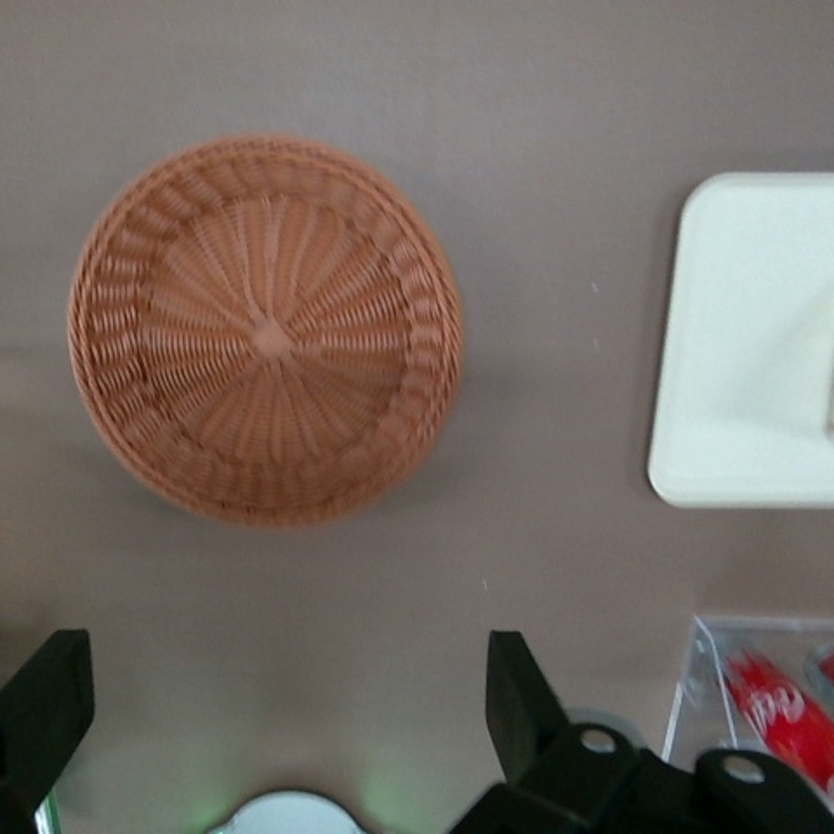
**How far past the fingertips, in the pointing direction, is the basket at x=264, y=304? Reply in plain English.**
The forward offset of the basket at x=264, y=304 from the gripper's fingertips along the approach axis is 0.393 m.

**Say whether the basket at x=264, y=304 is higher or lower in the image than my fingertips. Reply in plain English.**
The basket at x=264, y=304 is higher in the image.

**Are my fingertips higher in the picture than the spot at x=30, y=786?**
Yes.

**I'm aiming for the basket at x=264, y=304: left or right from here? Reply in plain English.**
With the gripper as reference, the basket at x=264, y=304 sits to the left.

